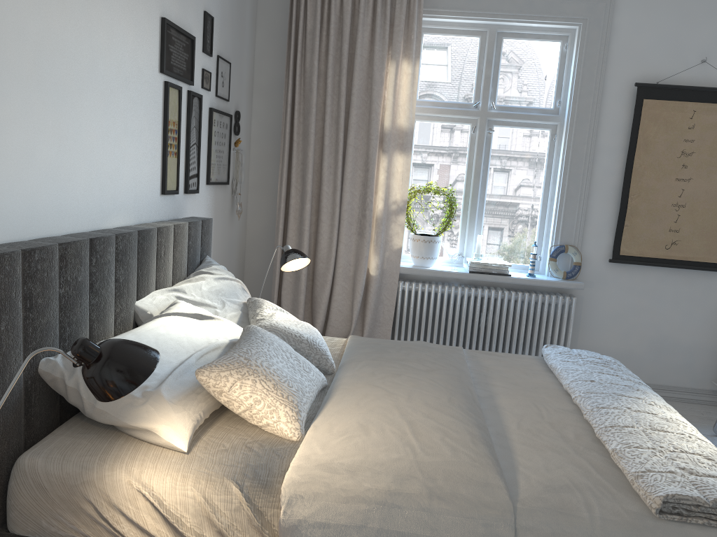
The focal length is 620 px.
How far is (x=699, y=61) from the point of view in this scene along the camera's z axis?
12.6 ft

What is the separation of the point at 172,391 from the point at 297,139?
247 cm

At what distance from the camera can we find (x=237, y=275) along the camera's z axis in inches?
165

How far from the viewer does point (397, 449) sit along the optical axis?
66.8 inches

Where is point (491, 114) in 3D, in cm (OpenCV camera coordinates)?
(88, -109, 409)

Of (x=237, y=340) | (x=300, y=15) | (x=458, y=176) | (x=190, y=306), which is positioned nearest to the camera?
(x=237, y=340)

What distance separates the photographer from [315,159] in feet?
13.1

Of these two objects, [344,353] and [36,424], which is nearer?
[36,424]

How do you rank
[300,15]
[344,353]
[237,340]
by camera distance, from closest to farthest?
[237,340] < [344,353] < [300,15]

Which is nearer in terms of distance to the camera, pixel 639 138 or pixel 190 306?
pixel 190 306

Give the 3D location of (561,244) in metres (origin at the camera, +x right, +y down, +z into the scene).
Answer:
(1.33, -0.23, 4.09)

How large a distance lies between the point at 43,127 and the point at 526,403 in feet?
6.01

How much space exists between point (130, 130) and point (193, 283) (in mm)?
666

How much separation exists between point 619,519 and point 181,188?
7.92ft

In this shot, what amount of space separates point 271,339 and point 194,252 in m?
0.94

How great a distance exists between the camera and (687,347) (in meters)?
4.12

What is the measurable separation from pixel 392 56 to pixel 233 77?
0.97 m

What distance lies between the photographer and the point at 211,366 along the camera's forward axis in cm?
181

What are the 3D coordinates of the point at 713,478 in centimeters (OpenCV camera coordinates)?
(93, 52, 162)

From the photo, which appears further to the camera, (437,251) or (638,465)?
(437,251)

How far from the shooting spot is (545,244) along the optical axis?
4.18 meters

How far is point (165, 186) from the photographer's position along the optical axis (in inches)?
112

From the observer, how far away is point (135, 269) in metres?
2.29
